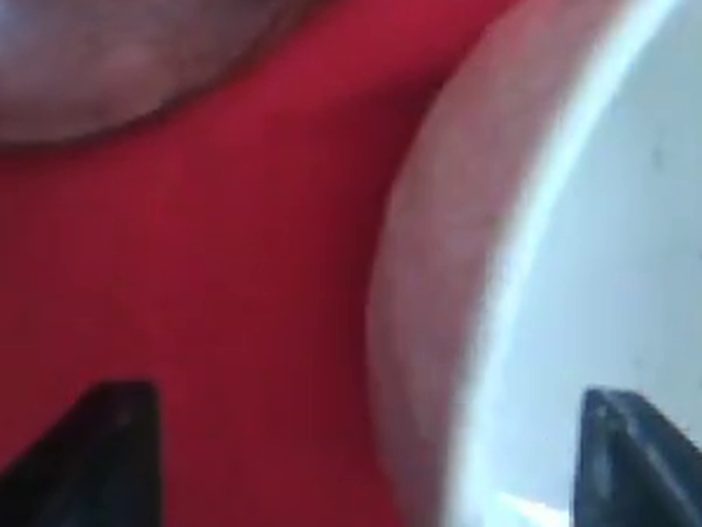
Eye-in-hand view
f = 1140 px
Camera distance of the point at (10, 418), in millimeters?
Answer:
132 mm
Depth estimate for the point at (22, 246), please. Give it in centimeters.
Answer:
13 cm
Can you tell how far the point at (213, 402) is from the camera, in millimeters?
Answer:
143 mm
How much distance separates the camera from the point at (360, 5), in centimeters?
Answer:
14 cm
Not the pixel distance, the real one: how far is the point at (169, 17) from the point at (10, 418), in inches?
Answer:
2 in
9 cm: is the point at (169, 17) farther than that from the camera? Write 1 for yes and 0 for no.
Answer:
1
